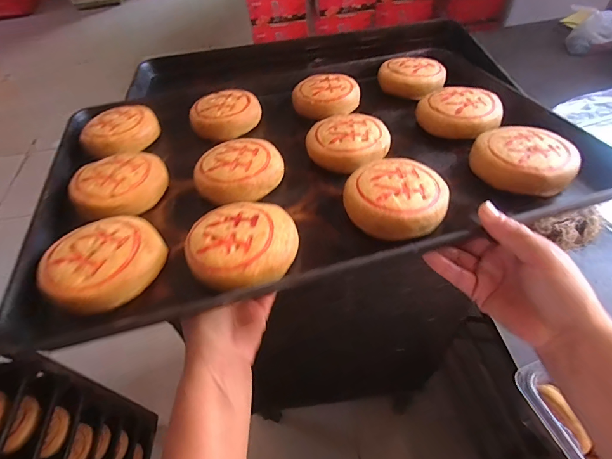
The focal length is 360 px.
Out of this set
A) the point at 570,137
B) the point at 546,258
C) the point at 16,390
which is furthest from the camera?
the point at 16,390

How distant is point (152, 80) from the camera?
2.201 feet

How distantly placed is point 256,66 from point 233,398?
1.972ft

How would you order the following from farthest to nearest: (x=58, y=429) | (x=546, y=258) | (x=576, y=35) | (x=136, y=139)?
(x=576, y=35)
(x=58, y=429)
(x=136, y=139)
(x=546, y=258)

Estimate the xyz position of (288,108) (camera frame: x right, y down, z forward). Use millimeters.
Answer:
(-27, -187, 547)

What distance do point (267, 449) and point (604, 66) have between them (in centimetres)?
174.1

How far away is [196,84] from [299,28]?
5.495ft

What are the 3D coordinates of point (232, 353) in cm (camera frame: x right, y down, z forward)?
(-6.4, 10.7, 30.8)

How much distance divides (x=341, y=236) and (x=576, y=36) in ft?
5.11

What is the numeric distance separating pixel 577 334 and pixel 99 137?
21.08 inches

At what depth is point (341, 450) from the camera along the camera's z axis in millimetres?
1231

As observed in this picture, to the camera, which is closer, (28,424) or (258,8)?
(28,424)

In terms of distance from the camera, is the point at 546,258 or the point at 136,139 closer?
the point at 546,258

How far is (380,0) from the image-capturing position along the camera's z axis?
203.0 cm

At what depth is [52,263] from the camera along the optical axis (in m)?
0.31

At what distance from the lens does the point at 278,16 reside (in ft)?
6.65

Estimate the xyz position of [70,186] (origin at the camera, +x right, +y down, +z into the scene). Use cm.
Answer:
(-25.9, -4.7, 38.4)

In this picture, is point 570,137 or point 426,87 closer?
point 570,137

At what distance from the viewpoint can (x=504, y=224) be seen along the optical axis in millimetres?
296

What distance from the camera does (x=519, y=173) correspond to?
36.6 cm

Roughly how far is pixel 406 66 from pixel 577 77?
1.20 metres

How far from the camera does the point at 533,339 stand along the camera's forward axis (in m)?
0.29

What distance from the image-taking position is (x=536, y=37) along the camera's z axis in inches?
56.14
